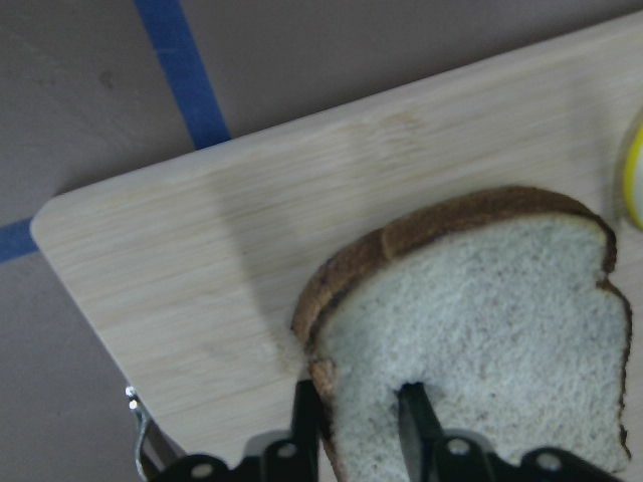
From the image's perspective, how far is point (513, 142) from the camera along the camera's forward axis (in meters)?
0.124

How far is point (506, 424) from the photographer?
15.3cm

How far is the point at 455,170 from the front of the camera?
0.125 metres

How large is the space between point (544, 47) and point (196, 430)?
0.155m

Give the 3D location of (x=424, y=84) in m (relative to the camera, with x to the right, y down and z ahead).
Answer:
(0.026, -0.041, 0.123)

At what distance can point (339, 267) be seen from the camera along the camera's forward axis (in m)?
0.127

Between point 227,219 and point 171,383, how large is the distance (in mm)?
59

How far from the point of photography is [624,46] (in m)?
0.117

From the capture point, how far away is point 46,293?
14.2 centimetres

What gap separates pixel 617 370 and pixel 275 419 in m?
0.114

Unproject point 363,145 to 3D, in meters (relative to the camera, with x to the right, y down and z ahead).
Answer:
(0.010, -0.024, 0.119)

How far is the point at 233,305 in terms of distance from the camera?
135mm

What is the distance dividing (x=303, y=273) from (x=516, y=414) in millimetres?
85

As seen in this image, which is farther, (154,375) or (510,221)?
(154,375)

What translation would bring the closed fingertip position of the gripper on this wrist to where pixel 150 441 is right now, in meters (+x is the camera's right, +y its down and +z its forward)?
(-0.077, 0.018, 0.015)

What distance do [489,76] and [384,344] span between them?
7.6cm

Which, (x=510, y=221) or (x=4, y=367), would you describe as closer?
(x=510, y=221)

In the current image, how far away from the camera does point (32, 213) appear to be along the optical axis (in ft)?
0.427

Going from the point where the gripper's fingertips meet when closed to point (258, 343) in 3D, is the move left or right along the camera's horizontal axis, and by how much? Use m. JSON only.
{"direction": "left", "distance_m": 0.032}

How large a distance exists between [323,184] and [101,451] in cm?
13.7

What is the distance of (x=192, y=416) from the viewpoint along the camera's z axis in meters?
0.153

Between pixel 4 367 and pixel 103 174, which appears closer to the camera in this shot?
pixel 103 174

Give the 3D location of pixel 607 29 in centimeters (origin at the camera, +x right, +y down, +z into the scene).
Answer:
(7.3, -5.4, 11.9)

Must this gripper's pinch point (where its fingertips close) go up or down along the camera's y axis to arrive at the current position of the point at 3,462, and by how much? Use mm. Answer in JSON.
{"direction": "down", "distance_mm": 24}

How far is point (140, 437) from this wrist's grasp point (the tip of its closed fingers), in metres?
0.080
